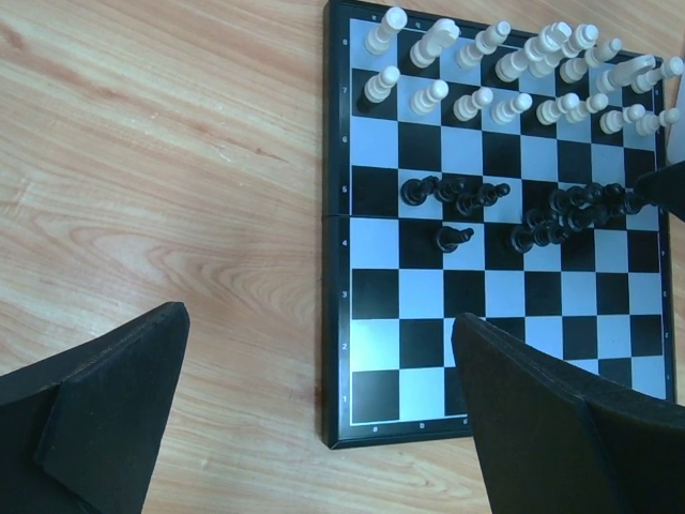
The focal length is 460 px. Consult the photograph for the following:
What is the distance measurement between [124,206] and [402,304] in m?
0.18

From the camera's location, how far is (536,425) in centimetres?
9.1

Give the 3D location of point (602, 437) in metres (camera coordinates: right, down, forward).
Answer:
(0.039, 0.027, 0.071)

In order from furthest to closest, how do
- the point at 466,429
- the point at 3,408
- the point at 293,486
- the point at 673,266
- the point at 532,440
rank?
1. the point at 673,266
2. the point at 466,429
3. the point at 293,486
4. the point at 532,440
5. the point at 3,408

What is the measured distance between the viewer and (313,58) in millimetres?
304

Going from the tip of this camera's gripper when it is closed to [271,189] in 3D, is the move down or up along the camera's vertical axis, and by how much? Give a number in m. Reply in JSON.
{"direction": "up", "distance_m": 0.063}

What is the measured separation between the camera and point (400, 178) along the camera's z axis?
0.30 metres

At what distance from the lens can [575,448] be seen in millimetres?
78

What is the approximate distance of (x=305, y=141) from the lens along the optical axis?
0.30 metres

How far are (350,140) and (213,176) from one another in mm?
88

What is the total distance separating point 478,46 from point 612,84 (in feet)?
0.40

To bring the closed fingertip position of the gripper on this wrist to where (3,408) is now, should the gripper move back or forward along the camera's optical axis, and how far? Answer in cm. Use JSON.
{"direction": "back", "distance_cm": 8.5}

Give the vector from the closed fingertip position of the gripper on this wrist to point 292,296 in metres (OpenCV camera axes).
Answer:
(-0.023, 0.005, 0.141)

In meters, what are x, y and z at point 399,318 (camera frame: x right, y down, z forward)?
(0.036, 0.039, 0.294)

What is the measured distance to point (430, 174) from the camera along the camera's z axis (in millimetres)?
307

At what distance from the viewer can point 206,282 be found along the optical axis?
27.3 cm

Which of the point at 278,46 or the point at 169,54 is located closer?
the point at 169,54

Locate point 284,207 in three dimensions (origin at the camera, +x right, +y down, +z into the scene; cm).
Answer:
(-3.7, -3.1, 29.2)

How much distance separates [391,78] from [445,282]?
131mm

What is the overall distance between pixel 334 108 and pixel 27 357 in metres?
0.23

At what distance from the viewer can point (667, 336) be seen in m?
0.36

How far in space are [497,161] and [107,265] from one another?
0.852 feet

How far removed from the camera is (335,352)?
0.28m

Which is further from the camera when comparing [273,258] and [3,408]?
[273,258]

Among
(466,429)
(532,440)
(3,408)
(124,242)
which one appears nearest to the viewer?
(3,408)

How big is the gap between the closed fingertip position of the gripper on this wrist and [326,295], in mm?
138

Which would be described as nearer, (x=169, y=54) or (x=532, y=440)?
(x=532, y=440)
